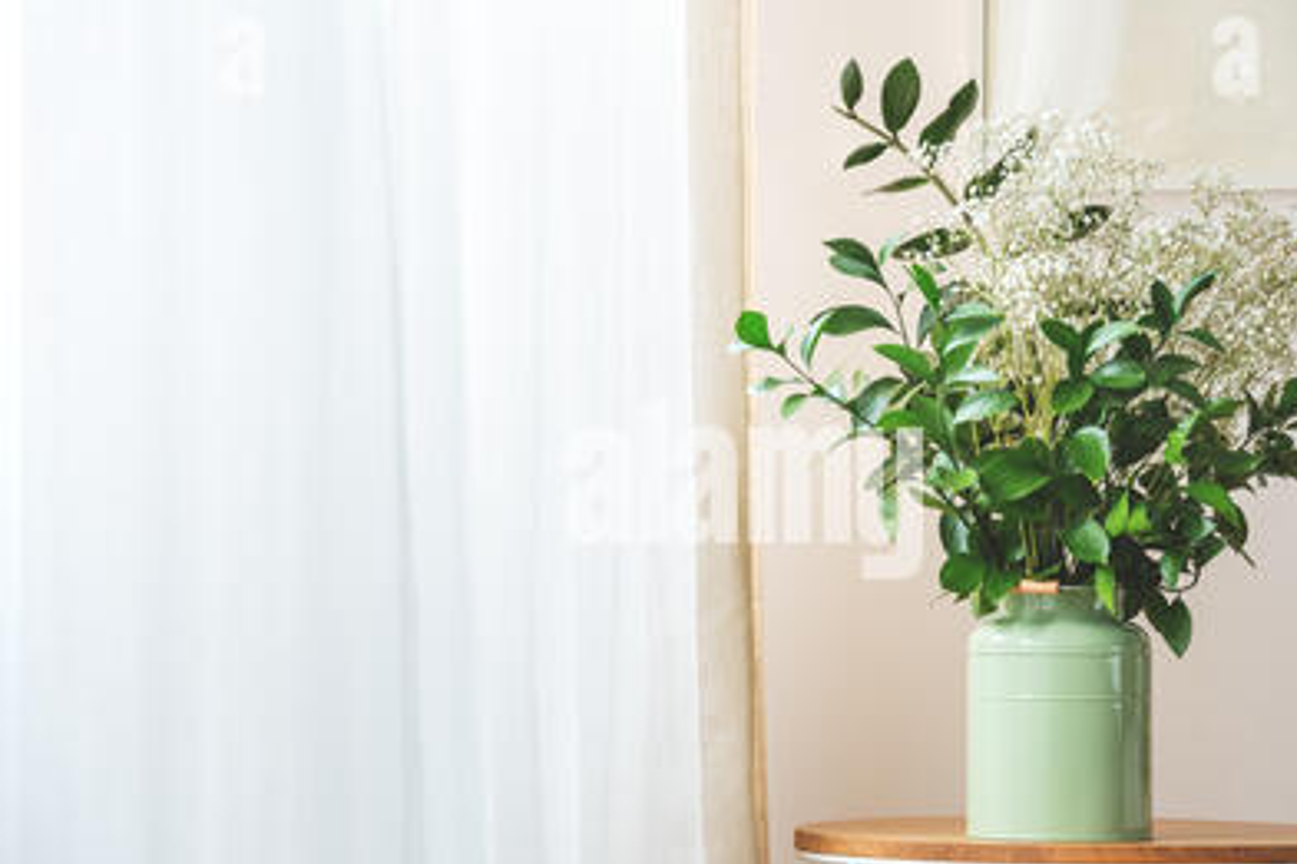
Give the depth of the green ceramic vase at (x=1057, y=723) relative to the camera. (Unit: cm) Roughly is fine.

Approximately 213 cm.

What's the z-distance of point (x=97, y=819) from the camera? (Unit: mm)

The depth is 1944 mm.

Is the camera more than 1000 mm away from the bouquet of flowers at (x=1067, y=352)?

yes

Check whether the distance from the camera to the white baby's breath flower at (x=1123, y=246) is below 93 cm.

no

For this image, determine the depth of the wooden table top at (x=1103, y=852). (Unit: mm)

It's 2063 mm away.

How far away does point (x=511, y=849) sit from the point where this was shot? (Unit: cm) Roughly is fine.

It's about 217 cm away.

